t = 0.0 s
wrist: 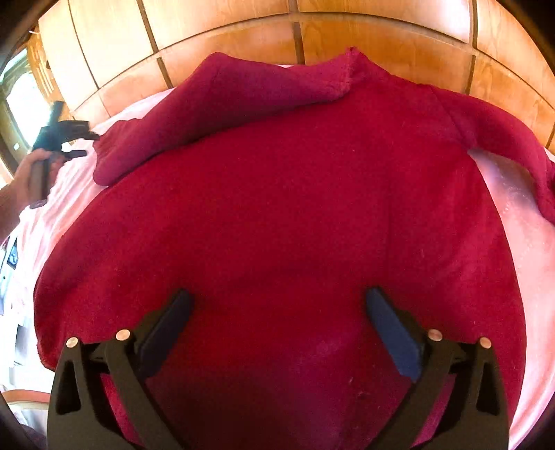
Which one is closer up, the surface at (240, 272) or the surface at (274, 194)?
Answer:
surface at (240, 272)
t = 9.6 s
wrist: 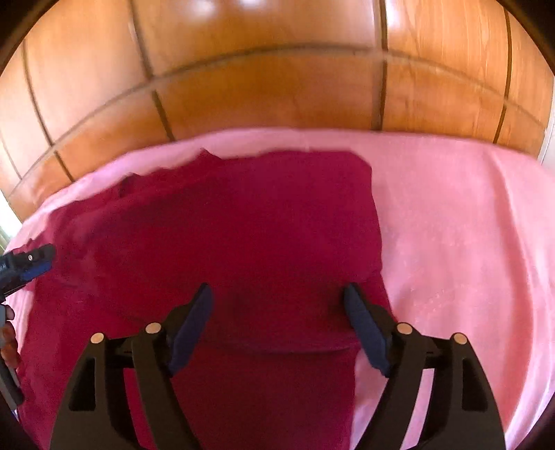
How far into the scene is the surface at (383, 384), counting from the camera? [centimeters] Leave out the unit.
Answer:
9.2
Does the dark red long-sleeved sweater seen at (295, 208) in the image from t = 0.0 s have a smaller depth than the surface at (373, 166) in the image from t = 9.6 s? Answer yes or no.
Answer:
Yes
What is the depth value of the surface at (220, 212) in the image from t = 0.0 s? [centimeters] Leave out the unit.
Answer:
13.4
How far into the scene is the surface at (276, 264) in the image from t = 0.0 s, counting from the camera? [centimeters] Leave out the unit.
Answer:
11.5
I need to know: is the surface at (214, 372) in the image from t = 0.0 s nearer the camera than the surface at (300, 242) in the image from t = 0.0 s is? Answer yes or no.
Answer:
Yes
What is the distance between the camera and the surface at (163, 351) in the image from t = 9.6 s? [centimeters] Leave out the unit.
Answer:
6.2
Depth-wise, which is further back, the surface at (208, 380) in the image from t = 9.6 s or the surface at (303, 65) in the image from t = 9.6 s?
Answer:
surface at (303, 65) in the image from t = 9.6 s
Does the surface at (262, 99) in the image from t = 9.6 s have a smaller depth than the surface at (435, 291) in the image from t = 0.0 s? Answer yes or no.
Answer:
No
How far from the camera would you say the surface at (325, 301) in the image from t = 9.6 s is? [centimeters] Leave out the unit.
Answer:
11.5
